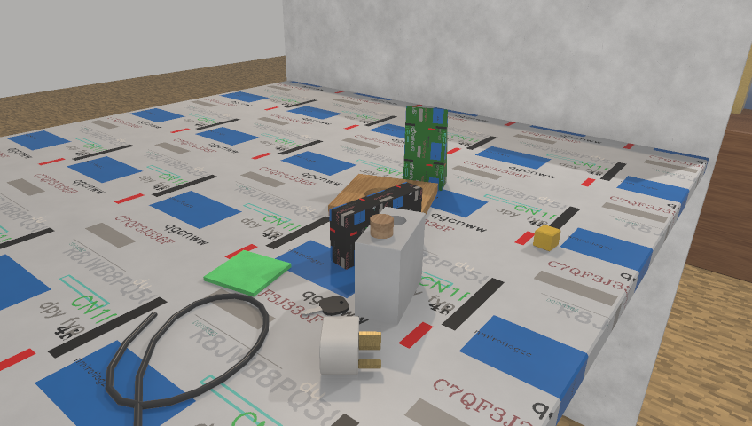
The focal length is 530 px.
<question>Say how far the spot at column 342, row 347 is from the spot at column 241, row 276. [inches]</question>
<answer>7.0</answer>
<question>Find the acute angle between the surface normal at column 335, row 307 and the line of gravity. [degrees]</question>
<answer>3</answer>
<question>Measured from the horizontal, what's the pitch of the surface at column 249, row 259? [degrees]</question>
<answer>0</answer>
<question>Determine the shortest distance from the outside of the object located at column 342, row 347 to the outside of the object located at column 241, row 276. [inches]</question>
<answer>4.0</answer>
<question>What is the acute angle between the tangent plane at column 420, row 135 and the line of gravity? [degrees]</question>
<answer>0</answer>
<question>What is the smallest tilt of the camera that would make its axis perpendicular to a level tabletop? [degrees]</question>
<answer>65</answer>
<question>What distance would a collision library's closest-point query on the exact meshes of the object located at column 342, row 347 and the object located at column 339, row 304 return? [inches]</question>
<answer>1.5</answer>
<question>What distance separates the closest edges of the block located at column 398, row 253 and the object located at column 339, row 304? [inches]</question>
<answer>0.3</answer>
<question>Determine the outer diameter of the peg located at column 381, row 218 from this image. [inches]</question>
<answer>0.8</answer>
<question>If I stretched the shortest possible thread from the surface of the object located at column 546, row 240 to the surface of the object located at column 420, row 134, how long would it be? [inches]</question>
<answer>7.0</answer>
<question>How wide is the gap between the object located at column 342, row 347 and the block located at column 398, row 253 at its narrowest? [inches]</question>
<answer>1.4</answer>
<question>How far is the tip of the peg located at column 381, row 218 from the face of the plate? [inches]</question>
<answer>0.6</answer>
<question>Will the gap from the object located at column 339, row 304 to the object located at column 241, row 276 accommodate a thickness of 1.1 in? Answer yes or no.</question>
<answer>Yes.</answer>
